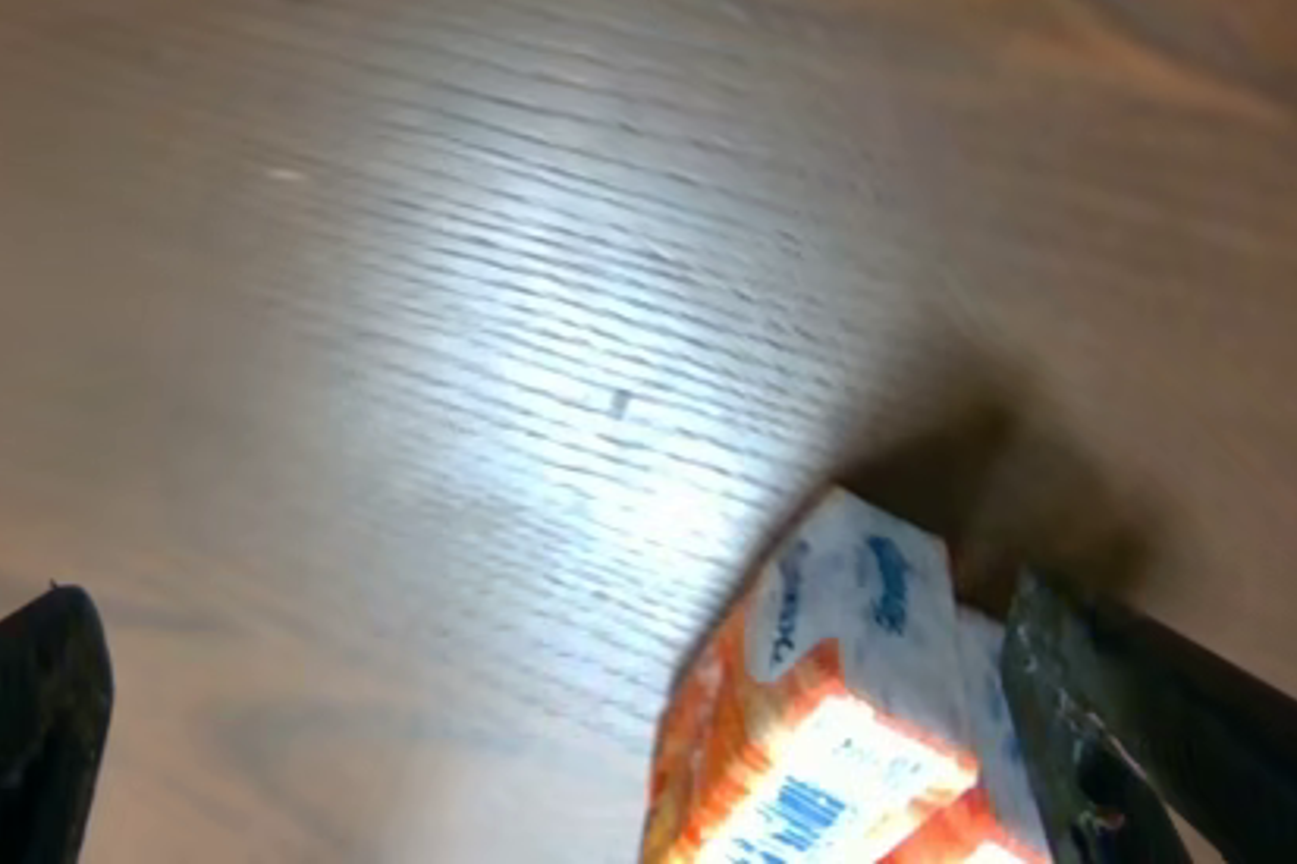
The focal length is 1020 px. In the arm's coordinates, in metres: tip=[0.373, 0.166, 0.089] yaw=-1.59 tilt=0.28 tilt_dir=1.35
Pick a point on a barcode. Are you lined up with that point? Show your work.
Barcode: pixel (805, 812)
Spot straight below the gripper: (686, 289)
Offset right in the picture: about 0.029 m
Offset up in the picture: about -0.064 m
Picture right, in the arm's axes = (cos(yaw), sin(yaw)) = (cos(-1.59), sin(-1.59)) = (-0.019, -1.000)
Picture up, in the arm's axes = (-sin(yaw), cos(yaw)) = (1.000, -0.019)
Move = offset right * picture right + offset up * picture up = 0.029 * (-0.019, -1.000) + (-0.064) * (1.000, -0.019) = (-0.065, -0.028) m
New position = tip + move = (0.373, 0.166) + (-0.065, -0.028) = (0.308, 0.138) m
Length of the move = sqrt((-0.065)^2 + (-0.028)^2) = 0.071 m
Lined up (within 0.02 m)? 0.071 >= 0.02, so no
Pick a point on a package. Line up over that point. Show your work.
Package: pixel (811, 739)
Spot straight below the gripper: (686, 289)
Offset right in the picture: about 0.028 m
Offset up in the picture: about -0.049 m
Picture right, in the arm's axes = (cos(yaw), sin(yaw)) = (cos(-1.59), sin(-1.59)) = (-0.019, -1.000)
Picture up, in the arm's axes = (-sin(yaw), cos(yaw)) = (1.000, -0.019)
Move = offset right * picture right + offset up * picture up = 0.028 * (-0.019, -1.000) + (-0.049) * (1.000, -0.019) = (-0.050, -0.027) m
New position = tip + move = (0.373, 0.166) + (-0.050, -0.027) = (0.323, 0.139) m
Length of the move = sqrt((-0.050)^2 + (-0.027)^2) = 0.057 m
Already lined up (within 0.02 m)? 0.057 >= 0.02, so no
